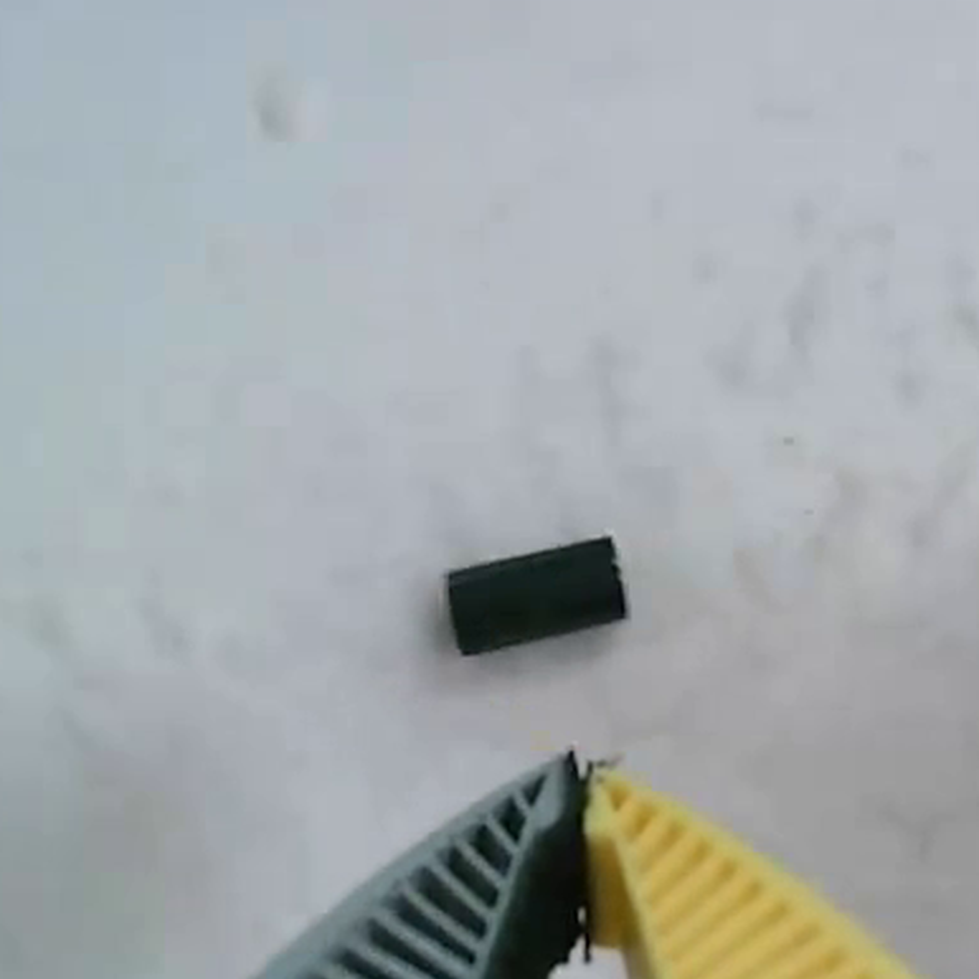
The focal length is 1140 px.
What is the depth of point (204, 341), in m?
0.287
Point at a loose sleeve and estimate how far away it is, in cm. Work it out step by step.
Location: (533, 597)
Opposite edges: (450, 616), (623, 576)
Span in pixels = √((623 − 450)² + (616 − 576)²) = 178 px
Real span ≈ 3.9 cm
Distance from the camera = focal length × real span ÷ span in pixels = 1140 × 3.9 ÷ 178 = 25.0 cm
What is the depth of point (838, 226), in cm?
28.7
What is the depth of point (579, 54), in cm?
30.6
